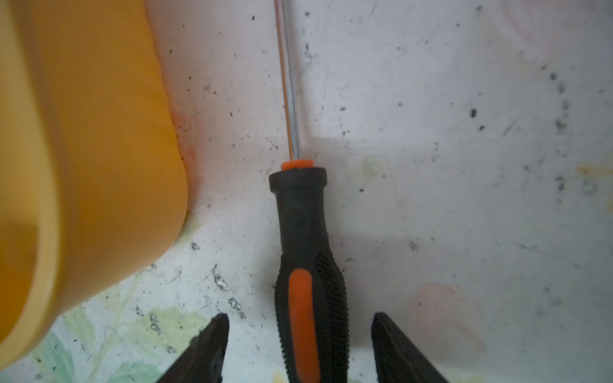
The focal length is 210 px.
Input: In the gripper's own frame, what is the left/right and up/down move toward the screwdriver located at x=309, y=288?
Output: The offset is 0.4 centimeters right and 2.4 centimeters up.
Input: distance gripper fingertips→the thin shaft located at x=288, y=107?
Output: I'd put it at 9.1 centimeters.
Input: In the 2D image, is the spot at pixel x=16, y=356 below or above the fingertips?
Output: The spot at pixel x=16, y=356 appears below the fingertips in the 2D image.
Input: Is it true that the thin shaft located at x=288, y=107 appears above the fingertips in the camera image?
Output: Yes.
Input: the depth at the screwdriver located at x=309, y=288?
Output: About 8.0 centimeters.
